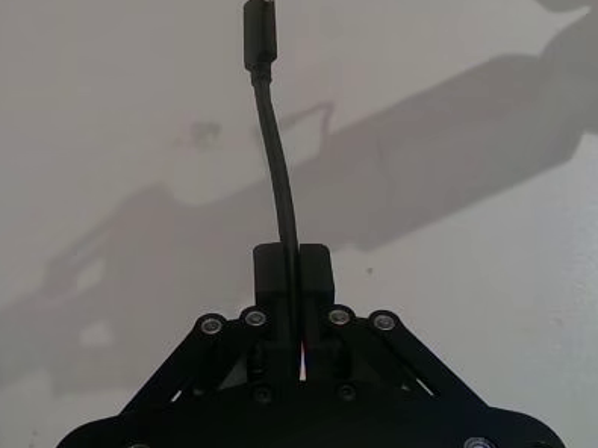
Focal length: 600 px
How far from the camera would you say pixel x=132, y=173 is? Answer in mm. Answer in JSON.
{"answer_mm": 336}
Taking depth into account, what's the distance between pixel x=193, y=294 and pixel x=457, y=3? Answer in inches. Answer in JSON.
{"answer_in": 8.0}
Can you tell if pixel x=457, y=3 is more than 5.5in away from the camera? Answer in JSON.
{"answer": true}
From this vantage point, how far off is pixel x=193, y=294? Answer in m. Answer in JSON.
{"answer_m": 0.289}
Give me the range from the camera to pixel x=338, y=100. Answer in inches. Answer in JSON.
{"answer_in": 12.1}
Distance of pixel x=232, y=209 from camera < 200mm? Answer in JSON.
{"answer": false}
